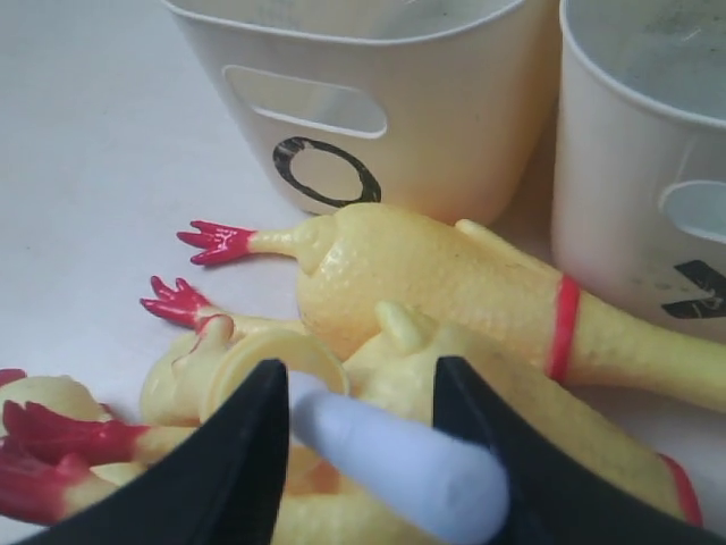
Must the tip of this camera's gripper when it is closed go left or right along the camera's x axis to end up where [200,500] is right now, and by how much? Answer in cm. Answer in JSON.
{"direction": "left", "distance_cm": 1.9}

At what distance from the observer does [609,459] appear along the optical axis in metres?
0.18

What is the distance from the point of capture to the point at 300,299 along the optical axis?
9.55 inches

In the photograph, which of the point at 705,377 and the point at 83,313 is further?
the point at 83,313

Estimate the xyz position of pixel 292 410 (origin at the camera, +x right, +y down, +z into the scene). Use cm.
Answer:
(-1.5, 3.4, 11.8)

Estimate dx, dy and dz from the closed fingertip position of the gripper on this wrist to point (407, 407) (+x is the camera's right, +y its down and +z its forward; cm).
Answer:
(1.3, 1.2, 3.6)

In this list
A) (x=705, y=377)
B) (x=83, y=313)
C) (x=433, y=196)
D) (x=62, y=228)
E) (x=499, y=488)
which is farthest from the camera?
(x=62, y=228)

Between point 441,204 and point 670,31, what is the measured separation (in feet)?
0.70

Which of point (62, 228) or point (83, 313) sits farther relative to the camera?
point (62, 228)

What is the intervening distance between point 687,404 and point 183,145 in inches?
13.45

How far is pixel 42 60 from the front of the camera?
19.76 inches

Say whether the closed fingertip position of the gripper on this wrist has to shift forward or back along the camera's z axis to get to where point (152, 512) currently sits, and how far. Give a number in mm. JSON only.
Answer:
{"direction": "back", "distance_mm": 55}

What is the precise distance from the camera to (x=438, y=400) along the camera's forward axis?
11.3 cm

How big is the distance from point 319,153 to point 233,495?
0.21 metres

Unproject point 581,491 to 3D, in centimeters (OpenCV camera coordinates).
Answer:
(2.7, 3.0, 6.9)

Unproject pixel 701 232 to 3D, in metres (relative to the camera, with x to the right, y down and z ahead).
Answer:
(0.112, -0.005, 0.185)

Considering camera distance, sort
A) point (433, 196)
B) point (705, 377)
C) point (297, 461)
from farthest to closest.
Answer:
point (433, 196) > point (705, 377) > point (297, 461)

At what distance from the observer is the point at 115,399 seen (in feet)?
0.98

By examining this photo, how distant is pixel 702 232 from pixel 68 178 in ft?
1.29

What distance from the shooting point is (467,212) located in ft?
0.92

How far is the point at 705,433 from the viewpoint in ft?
0.77

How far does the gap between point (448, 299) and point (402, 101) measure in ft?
0.26

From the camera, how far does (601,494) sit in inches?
2.70

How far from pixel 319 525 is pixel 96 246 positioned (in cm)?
28.0

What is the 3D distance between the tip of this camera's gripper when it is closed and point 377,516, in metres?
0.04

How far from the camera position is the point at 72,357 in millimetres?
319
